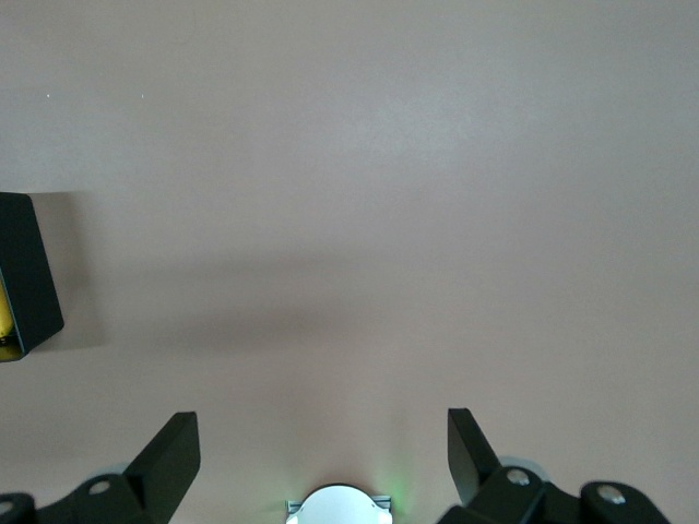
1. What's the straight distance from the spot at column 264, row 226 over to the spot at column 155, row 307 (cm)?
22.9 cm
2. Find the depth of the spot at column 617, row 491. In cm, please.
9.4 cm
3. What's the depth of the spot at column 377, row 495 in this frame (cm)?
75.7 cm
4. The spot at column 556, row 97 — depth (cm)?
62.9 cm
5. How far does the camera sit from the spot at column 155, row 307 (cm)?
69.4 cm
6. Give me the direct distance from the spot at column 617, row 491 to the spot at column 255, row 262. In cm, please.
62.6 cm
